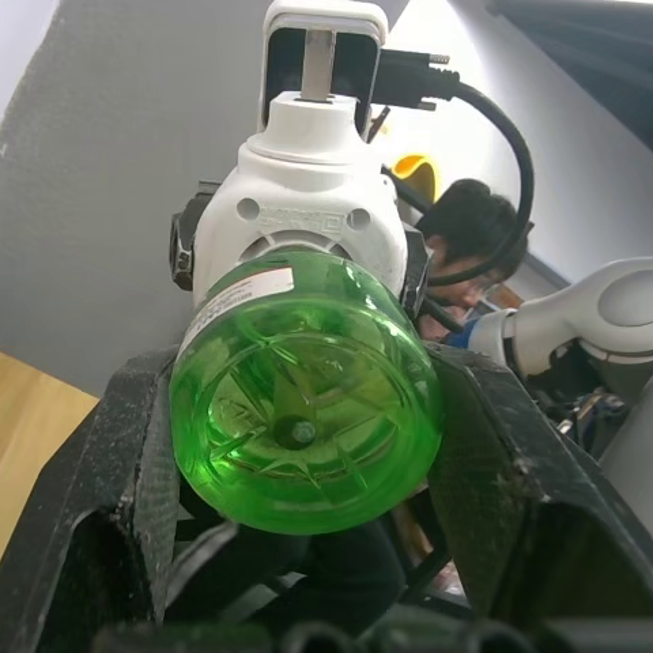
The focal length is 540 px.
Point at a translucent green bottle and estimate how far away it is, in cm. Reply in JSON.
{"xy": [305, 393], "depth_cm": 8.5}
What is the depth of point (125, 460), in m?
0.064
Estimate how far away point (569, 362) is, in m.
0.300
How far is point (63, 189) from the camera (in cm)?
72.4
